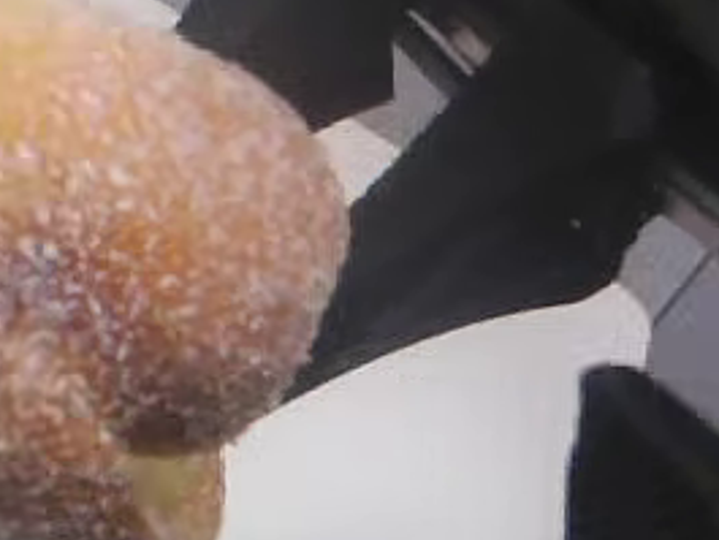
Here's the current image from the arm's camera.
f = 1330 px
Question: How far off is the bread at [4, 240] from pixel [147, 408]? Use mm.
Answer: about 22 mm

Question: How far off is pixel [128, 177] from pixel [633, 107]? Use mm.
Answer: about 98 mm

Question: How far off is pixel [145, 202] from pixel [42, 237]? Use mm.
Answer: about 10 mm

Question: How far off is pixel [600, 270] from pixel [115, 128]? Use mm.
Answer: about 121 mm

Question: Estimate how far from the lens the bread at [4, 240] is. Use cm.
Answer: about 11.7 cm

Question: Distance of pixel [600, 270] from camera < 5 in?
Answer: no

